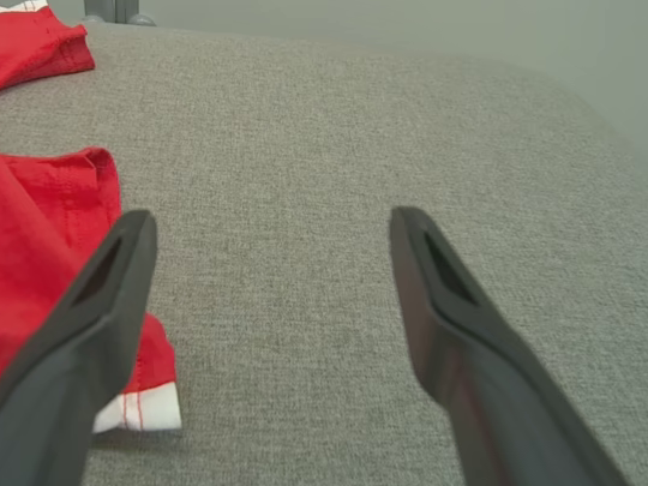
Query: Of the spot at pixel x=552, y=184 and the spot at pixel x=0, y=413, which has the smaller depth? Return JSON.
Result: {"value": "spot at pixel x=0, y=413"}
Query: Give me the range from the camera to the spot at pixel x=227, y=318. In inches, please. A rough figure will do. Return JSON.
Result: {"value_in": 9}
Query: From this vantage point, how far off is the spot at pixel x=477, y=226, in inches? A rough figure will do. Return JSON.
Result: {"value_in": 12}
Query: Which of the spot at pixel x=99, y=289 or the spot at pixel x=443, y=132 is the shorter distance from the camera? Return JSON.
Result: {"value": "spot at pixel x=99, y=289"}
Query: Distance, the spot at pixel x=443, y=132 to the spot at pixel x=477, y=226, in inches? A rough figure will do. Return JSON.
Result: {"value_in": 3}
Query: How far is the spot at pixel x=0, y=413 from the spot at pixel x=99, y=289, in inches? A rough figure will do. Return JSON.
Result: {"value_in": 1}
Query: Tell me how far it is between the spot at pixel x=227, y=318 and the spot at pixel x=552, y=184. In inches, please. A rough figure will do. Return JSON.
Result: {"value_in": 8}
